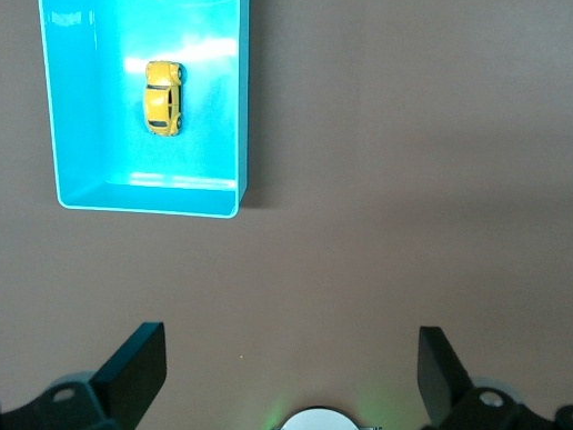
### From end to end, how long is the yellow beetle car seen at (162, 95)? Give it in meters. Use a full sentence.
Measured end to end, the yellow beetle car seen at (162, 95) is approximately 0.103 m.

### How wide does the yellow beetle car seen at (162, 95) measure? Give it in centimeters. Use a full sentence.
Measured across, the yellow beetle car seen at (162, 95) comes to 4.7 cm.

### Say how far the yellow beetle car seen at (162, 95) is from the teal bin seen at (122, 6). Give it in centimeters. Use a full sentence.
Taking depth into account, the yellow beetle car seen at (162, 95) and the teal bin seen at (122, 6) are 13.9 cm apart.

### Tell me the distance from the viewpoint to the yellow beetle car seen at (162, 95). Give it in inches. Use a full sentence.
From the viewpoint of this photo, the yellow beetle car seen at (162, 95) is 23.2 in away.

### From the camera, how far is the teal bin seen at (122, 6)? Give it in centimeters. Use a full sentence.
The teal bin seen at (122, 6) sits 59.5 cm from the camera.

